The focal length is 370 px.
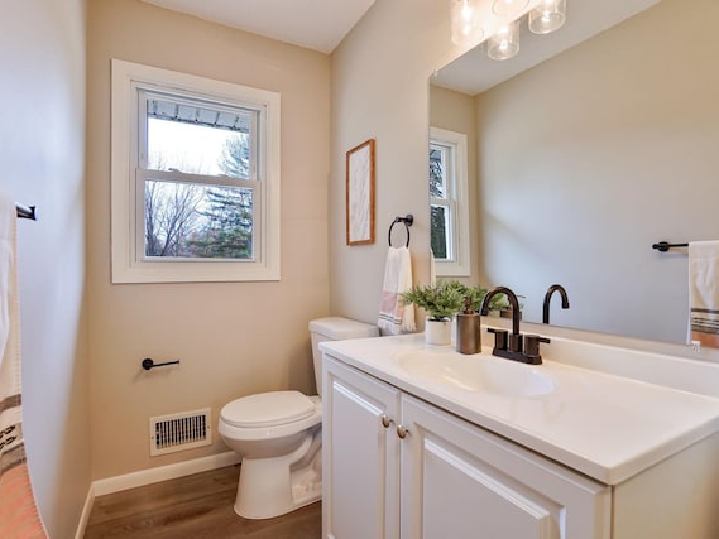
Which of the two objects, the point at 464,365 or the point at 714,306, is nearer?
the point at 714,306

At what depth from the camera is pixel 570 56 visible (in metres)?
1.12

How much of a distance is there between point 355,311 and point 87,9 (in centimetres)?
202

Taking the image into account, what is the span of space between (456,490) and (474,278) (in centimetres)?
80

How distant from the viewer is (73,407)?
1499 mm

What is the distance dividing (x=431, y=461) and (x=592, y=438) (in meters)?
0.38

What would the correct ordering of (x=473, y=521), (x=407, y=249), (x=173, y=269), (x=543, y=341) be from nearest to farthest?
1. (x=473, y=521)
2. (x=543, y=341)
3. (x=407, y=249)
4. (x=173, y=269)

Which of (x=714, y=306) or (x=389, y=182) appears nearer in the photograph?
(x=714, y=306)

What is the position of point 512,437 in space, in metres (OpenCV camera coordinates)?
(0.27, 0.30, 0.67)

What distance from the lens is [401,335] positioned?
5.31ft

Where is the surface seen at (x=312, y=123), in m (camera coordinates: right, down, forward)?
(-0.30, -0.94, 2.40)

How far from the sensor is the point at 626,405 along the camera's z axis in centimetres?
77

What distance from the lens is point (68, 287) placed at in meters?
1.44

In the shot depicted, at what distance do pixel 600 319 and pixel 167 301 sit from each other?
1952 mm

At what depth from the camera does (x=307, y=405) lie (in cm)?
180

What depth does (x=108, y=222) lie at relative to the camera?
1.86 metres

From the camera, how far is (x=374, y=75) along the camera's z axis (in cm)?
196

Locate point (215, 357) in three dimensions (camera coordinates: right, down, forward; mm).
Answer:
(-814, 500, 2099)

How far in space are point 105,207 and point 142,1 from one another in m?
1.10

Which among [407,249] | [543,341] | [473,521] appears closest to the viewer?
[473,521]

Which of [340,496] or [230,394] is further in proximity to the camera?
[230,394]

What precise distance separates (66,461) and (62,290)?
0.62 meters

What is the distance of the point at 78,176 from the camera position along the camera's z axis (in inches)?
64.7
